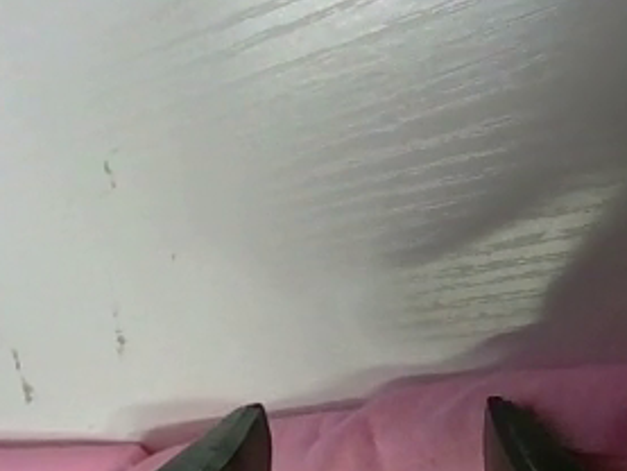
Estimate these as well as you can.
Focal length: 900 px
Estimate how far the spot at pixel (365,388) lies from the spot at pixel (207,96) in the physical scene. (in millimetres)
Best guess: 63 millimetres.
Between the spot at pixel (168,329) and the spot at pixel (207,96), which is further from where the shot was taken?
The spot at pixel (168,329), it's more distant.
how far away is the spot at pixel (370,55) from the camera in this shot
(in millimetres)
Approximately 138 millimetres.
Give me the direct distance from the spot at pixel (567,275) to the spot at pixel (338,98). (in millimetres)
Straight line: 46 millimetres.
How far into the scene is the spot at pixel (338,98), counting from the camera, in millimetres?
Depth: 144 millimetres.
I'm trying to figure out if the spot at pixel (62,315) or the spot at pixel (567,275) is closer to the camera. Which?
The spot at pixel (567,275) is nearer the lens.
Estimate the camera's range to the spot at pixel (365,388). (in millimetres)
Close to 175 millimetres.
